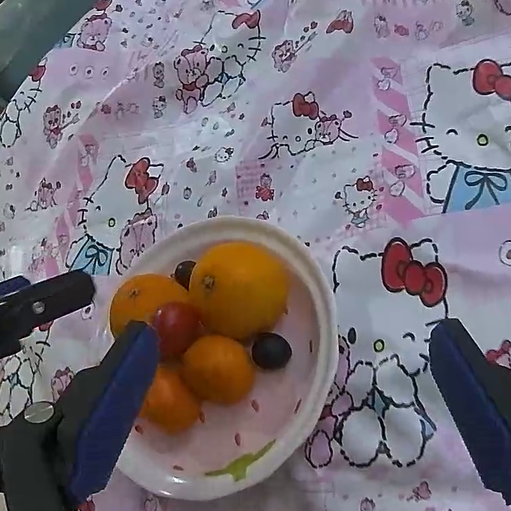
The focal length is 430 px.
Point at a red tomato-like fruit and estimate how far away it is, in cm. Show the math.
Position in the image: (174, 321)
Endpoints: (170, 302), (185, 350)
Size in pixels = sqrt((185 - 170)**2 + (350 - 302)**2) = 50 px
Physical size ~ 3.1 cm
Depth = focal length * physical size / size in pixels = 430 * 3.1 / 50 = 26.7 cm
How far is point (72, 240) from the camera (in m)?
0.374
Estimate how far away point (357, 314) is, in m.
0.248
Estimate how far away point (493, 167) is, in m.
0.250
